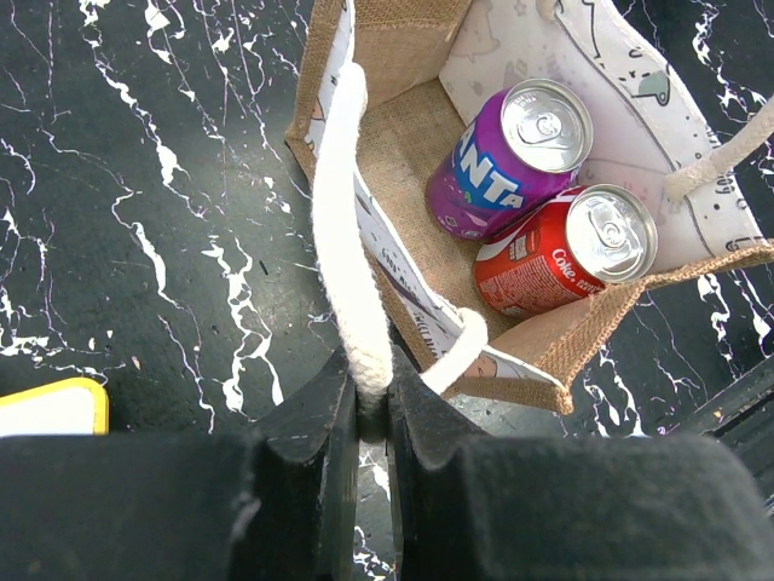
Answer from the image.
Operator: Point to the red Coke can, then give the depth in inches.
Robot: (x=562, y=254), 9.6 inches
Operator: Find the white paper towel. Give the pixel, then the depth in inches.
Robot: I can't answer that: there isn't a white paper towel in the photo.
